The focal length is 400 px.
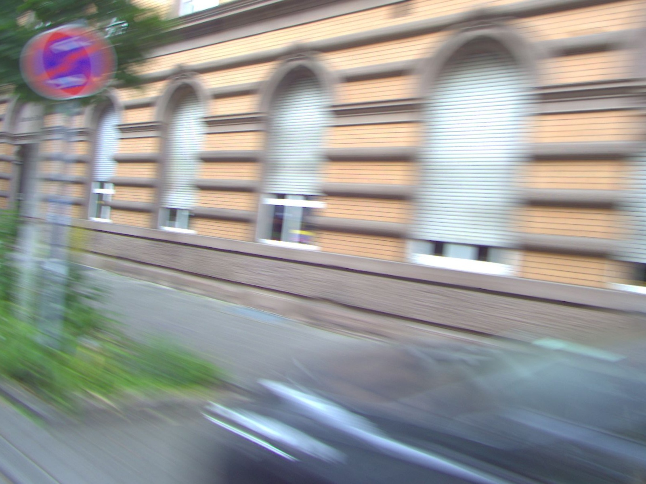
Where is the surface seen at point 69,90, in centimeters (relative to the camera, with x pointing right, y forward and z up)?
(-215, 339, 123)

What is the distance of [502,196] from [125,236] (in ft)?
28.2

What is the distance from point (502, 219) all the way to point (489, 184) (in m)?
0.54

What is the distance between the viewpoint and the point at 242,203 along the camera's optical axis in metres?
7.94

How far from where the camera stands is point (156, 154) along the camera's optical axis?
9464mm

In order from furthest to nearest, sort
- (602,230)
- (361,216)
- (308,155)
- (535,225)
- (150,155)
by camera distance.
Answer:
(150,155) > (308,155) > (361,216) > (535,225) > (602,230)

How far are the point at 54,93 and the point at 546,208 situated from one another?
5.54 m

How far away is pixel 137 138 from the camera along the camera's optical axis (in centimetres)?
988

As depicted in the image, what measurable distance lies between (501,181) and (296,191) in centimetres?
363

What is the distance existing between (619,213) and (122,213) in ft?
33.0

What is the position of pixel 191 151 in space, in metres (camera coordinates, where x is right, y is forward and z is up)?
(-3.09, 9.35, 2.03)

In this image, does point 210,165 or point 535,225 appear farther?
point 210,165

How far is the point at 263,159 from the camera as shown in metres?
7.91

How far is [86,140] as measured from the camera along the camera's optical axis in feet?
36.9

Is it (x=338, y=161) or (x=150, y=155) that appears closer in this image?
(x=338, y=161)

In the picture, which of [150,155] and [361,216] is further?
[150,155]

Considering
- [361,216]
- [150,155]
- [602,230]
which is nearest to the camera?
[602,230]

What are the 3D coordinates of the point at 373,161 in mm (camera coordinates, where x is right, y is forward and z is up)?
(821, 6534, 1257)

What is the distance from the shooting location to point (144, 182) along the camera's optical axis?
9514 millimetres

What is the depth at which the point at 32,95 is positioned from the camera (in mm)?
3767

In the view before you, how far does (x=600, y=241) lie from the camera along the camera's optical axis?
4.84 metres

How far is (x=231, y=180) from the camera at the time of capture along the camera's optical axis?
26.3ft

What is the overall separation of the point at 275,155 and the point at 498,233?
4423 mm
